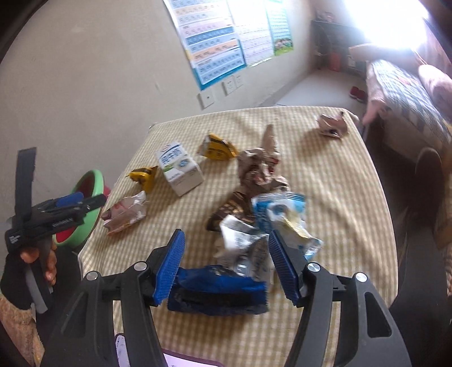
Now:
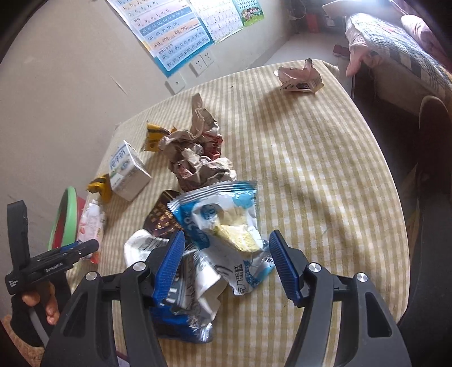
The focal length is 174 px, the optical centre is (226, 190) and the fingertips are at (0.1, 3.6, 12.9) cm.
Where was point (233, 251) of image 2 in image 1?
[293, 238]
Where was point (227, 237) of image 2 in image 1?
[292, 228]
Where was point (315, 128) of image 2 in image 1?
[340, 166]
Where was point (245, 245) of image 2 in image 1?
[302, 234]
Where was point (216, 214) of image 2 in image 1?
[283, 212]
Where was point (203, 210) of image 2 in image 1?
[275, 208]
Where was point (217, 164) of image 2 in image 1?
[280, 179]
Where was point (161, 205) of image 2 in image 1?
[232, 202]
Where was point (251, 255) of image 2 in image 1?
[306, 240]
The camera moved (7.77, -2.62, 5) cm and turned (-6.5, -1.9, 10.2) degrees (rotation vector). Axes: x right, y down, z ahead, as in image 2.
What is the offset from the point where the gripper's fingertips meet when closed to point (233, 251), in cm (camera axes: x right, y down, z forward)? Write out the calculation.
In image 1: (293, 238)
Lens distortion: too large to triangulate
Depth by eye: about 11.6 cm
Right of the camera = (x - centre x) * depth / focal length = (233 - 226) * 11.6 / 174 = 0.5 cm
Down from the camera = (y - centre y) * depth / focal length = (251 - 190) * 11.6 / 174 = 4.1 cm
From the fingertips = (right, down, depth) - fingertips = (0.5, 4.1, 11.6) - (0.1, 3.6, 12.9) = (0.4, 0.5, -1.3) cm
If I closed now, would that point be between the fingertips? yes
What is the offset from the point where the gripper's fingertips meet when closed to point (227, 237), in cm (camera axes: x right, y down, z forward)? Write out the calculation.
In image 1: (292, 228)
Lens distortion: too large to triangulate
Depth by eye: about 11.8 cm
Right of the camera = (x - centre x) * depth / focal length = (227 - 226) * 11.8 / 174 = 0.1 cm
Down from the camera = (y - centre y) * depth / focal length = (237 - 190) * 11.8 / 174 = 3.2 cm
From the fingertips = (right, down, depth) - fingertips = (0.1, 3.2, 11.8) - (0.1, 3.6, 12.9) = (0.0, -0.4, -1.1) cm
If I closed now, would that point be between the fingertips? yes
